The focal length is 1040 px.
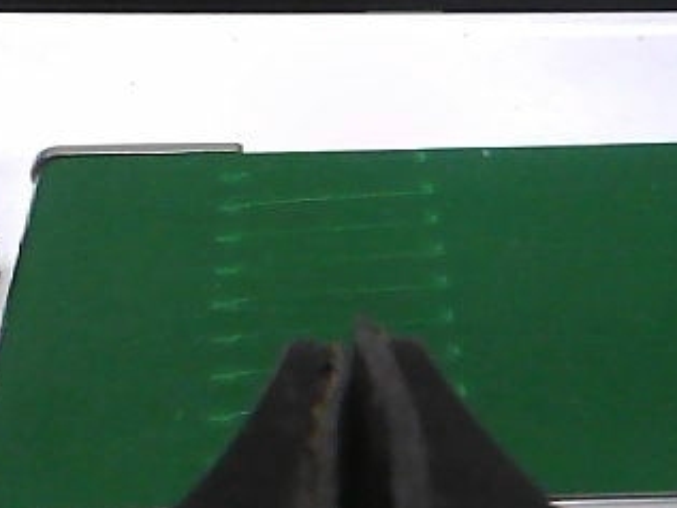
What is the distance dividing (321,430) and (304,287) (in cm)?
27.2

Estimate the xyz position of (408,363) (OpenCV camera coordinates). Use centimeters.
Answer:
(0.7, 1.0, 10.1)

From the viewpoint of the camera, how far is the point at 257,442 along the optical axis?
3.39 inches

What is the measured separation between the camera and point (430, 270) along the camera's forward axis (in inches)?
14.35

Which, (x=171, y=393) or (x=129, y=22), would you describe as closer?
(x=171, y=393)

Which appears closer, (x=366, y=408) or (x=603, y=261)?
(x=366, y=408)

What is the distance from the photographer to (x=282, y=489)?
7.7cm

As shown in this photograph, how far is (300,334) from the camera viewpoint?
1.138 feet

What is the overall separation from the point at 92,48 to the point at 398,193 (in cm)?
24.2

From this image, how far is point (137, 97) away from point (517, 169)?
8.68 inches

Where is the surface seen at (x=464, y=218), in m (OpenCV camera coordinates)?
(0.046, -0.013, 0.382)

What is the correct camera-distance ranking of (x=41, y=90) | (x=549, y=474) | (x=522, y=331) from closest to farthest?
(x=549, y=474) < (x=522, y=331) < (x=41, y=90)

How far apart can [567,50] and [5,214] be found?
0.988ft

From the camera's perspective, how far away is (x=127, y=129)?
514 mm

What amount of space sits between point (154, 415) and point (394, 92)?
0.262m

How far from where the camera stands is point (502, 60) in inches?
21.79

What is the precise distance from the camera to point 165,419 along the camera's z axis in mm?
325

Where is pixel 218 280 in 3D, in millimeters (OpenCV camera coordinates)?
(-41, 9, 362)

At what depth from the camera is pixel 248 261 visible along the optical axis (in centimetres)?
36.8

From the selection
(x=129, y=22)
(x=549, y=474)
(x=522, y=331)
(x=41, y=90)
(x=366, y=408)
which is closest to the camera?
(x=366, y=408)

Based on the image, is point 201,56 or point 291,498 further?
point 201,56

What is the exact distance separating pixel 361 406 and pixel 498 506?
3.3 centimetres

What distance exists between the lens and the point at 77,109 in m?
0.522
